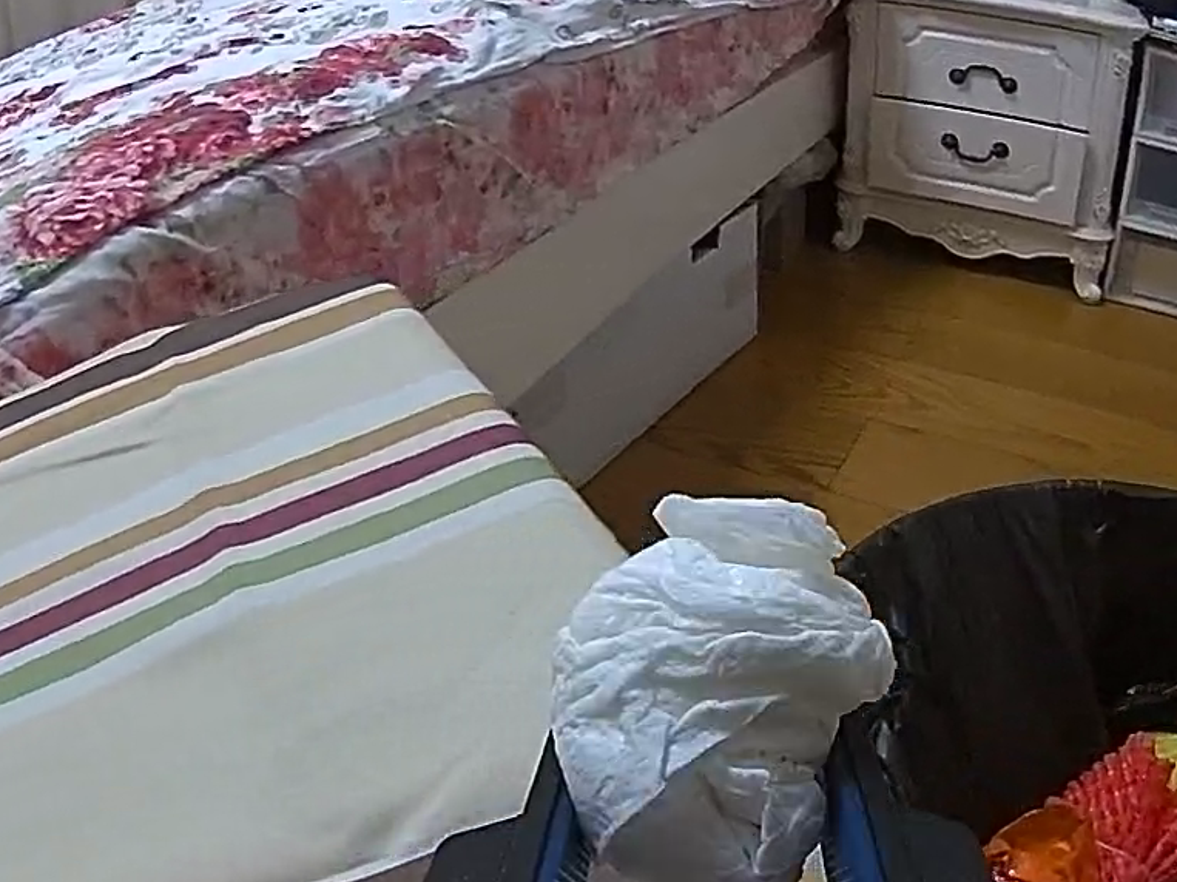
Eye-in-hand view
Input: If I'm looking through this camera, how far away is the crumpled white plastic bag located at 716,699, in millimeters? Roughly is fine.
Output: Approximately 99 mm.
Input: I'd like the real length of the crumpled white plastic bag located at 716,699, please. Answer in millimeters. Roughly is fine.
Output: Approximately 48 mm.
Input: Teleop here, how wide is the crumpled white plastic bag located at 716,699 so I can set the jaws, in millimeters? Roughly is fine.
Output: Approximately 32 mm.
